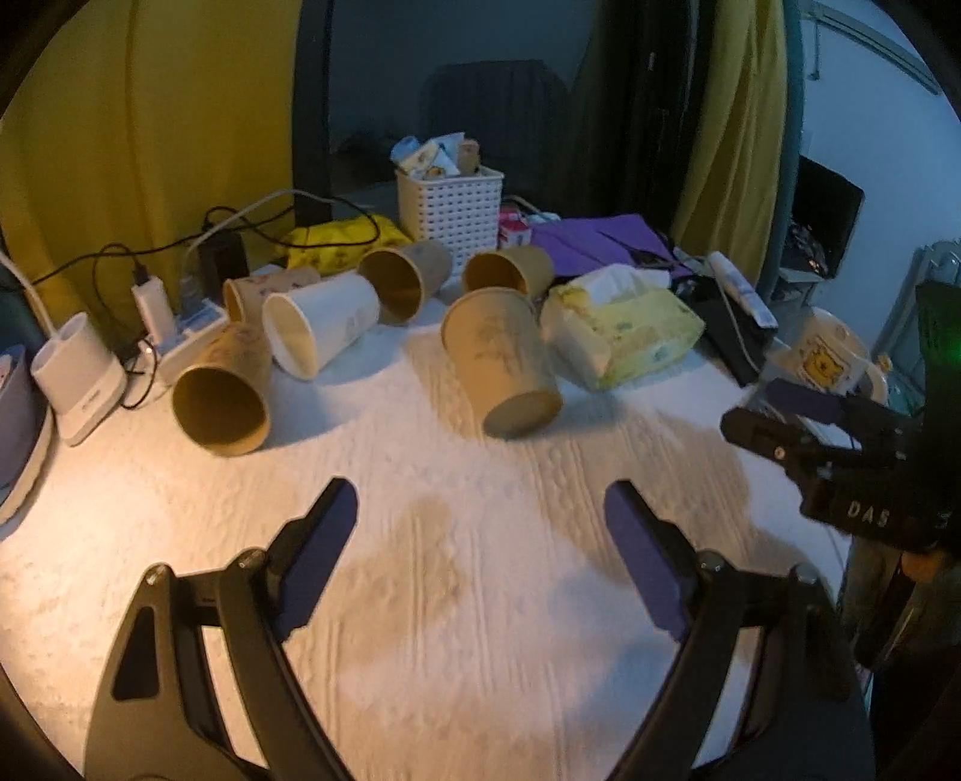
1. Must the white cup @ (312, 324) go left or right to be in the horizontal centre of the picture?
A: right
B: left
A
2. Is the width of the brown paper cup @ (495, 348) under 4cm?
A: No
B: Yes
A
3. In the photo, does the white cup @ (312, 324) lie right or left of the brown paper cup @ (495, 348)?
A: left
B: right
A
